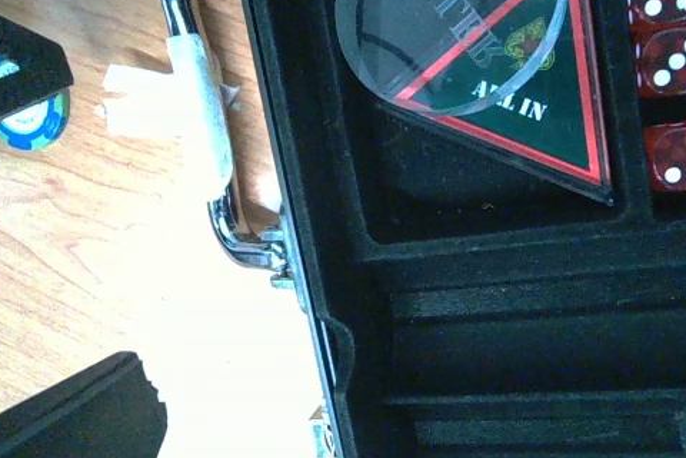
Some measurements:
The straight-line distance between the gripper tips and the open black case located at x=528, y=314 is 0.077 m.
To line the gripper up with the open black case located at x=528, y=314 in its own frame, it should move 0.032 m to the right and 0.034 m down.
